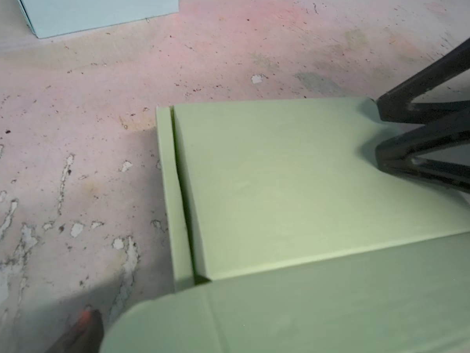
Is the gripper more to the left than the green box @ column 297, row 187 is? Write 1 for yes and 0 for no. 1
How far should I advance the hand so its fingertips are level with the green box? 47 mm
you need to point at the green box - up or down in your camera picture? Up
